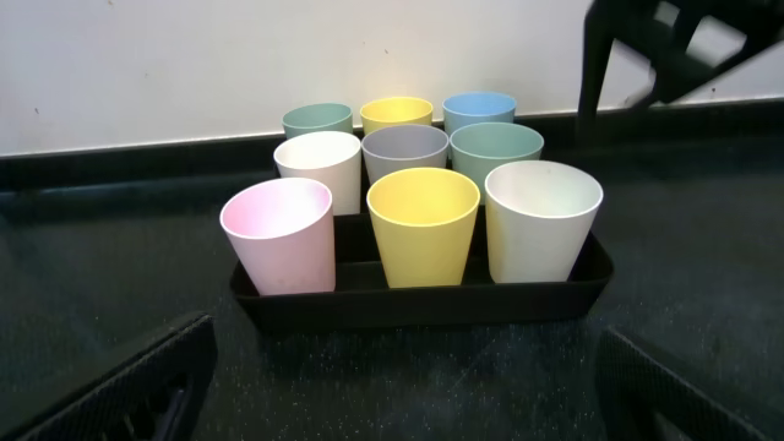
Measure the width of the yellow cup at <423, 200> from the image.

~0.068 metres

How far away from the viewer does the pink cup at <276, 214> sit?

~0.319 metres

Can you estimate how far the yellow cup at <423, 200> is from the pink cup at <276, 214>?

~0.118 metres

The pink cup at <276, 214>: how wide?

~0.071 metres

